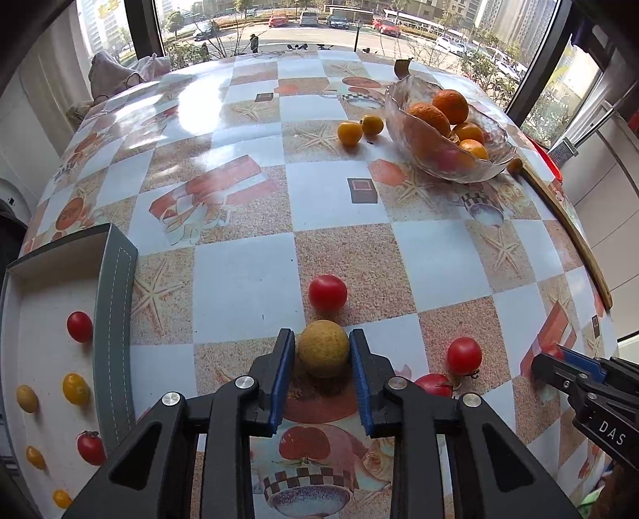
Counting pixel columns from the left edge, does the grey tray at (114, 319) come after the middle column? No
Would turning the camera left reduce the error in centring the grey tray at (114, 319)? Yes
